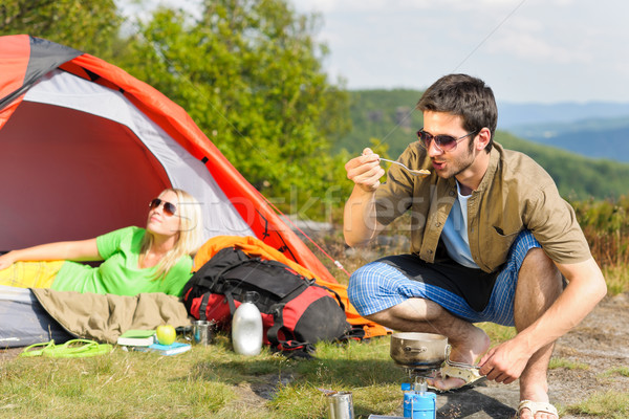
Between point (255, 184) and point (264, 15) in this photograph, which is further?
point (264, 15)

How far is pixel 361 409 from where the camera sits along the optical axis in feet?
7.12

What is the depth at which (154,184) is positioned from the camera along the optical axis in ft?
14.2

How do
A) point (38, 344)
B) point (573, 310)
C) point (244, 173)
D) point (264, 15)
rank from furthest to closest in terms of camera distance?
point (264, 15) → point (244, 173) → point (38, 344) → point (573, 310)

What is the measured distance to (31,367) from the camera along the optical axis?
2496 millimetres

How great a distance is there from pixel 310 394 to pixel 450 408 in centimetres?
51

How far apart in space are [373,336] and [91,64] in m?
2.19

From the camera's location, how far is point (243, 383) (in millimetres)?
2502

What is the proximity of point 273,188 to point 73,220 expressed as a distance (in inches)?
162

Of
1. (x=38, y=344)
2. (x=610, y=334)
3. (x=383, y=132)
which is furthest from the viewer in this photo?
(x=383, y=132)

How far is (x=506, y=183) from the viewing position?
203 centimetres

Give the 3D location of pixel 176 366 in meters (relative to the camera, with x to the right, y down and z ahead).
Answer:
(-0.62, 0.70, 2.68)

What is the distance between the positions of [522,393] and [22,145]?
3.75 metres

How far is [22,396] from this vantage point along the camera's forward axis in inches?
85.1

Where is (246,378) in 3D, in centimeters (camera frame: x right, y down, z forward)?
(-29, 73, 257)

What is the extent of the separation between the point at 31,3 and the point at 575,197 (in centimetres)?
658

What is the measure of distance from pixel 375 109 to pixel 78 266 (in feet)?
185

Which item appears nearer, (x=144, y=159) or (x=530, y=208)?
(x=530, y=208)

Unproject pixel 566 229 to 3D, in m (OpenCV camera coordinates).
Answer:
(0.80, 0.06, 1.90)

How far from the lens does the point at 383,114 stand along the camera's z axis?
2255 inches

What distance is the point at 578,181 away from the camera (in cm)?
6788

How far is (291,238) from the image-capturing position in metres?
3.67

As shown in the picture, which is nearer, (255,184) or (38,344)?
(38,344)
